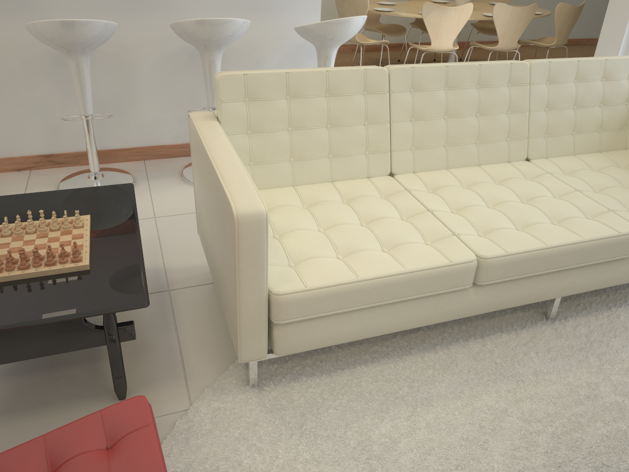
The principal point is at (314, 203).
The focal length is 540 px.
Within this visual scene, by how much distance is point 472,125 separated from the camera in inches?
105

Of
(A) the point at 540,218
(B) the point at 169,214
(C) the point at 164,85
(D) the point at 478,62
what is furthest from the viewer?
(C) the point at 164,85

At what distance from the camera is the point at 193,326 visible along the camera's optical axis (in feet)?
7.30

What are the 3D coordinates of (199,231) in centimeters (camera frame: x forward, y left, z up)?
(249, 53, -13)

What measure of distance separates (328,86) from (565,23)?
4.29 meters

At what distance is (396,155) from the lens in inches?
100

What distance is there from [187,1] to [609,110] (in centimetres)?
252

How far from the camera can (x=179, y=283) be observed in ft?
8.16

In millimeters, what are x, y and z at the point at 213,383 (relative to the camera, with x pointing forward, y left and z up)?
(1950, 362, -645)

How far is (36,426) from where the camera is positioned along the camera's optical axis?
69.4 inches

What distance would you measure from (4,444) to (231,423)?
702mm

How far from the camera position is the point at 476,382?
2009 mm

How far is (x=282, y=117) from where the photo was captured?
2335 millimetres

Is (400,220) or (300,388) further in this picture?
(400,220)

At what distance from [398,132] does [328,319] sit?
3.43 feet

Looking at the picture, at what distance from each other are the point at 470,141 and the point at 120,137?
7.38ft

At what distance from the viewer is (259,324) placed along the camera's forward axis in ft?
5.82

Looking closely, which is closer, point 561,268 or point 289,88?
point 561,268

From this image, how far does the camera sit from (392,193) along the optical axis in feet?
7.92

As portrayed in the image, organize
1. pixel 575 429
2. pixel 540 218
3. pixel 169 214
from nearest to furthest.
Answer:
pixel 575 429 < pixel 540 218 < pixel 169 214

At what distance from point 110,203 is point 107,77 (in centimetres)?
147

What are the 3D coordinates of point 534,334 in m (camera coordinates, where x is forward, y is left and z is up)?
(2.26, -0.91, -0.54)
